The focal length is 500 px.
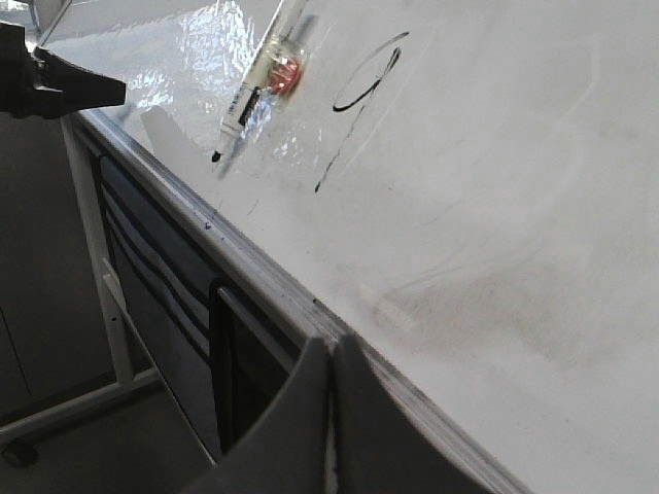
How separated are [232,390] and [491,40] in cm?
38.0

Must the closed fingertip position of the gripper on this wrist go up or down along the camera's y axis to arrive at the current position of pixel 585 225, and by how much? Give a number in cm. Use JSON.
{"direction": "up", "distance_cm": 3.6}

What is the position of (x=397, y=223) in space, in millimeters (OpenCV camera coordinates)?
(32, -6, 253)

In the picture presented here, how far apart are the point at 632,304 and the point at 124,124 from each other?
49.3 cm

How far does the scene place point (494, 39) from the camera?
25.8 centimetres

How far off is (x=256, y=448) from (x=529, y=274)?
0.160 meters

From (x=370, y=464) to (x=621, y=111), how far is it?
0.195 metres

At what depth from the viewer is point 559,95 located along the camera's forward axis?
224 mm

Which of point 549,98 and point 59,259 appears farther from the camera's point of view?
point 59,259

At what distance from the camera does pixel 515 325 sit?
19.9cm

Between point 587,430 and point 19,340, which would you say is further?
point 19,340

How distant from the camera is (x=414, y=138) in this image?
26.7 cm

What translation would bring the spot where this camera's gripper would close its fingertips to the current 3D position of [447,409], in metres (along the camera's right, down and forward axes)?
(0.045, 0.037, 0.086)

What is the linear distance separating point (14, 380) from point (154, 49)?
920 millimetres

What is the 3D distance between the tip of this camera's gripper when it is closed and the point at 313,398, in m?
0.034

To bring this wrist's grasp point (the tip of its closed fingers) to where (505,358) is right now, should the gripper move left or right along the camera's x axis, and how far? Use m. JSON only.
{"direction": "right", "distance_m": 0.066}

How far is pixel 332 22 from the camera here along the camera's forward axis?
1.161 feet

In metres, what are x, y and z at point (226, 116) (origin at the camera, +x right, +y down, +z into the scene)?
(-0.077, -0.086, 0.362)

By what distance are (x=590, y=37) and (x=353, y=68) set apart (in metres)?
0.139

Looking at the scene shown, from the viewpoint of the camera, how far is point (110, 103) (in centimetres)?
46.8

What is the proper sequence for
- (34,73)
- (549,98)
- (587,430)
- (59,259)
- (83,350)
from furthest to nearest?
(83,350), (59,259), (34,73), (549,98), (587,430)

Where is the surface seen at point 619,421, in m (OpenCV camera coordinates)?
(0.094, 0.061, 0.166)

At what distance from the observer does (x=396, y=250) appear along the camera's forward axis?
24.7cm

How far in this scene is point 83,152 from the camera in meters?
0.916

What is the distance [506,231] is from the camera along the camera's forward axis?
0.709ft

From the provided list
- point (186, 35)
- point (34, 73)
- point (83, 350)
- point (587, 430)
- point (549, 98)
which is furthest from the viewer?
point (83, 350)

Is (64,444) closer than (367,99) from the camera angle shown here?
No
